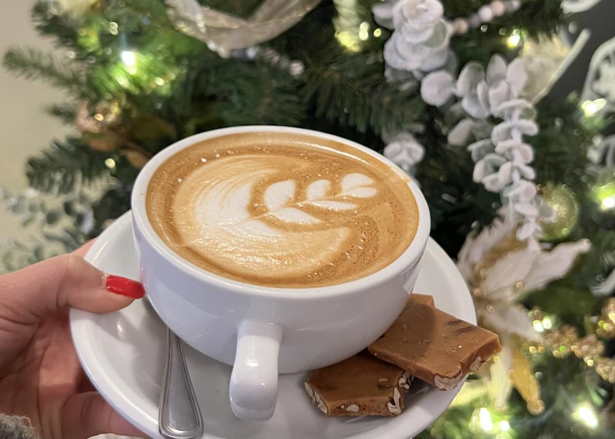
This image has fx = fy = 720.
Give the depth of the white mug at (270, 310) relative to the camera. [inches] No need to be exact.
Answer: 10 inches.
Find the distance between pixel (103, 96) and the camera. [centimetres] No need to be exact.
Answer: 39 centimetres.
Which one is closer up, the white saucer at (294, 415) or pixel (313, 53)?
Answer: The white saucer at (294, 415).
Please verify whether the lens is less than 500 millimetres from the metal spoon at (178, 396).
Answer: Yes.
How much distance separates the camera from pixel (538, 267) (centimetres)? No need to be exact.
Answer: 37 centimetres.
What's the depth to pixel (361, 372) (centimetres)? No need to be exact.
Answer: 29 centimetres.
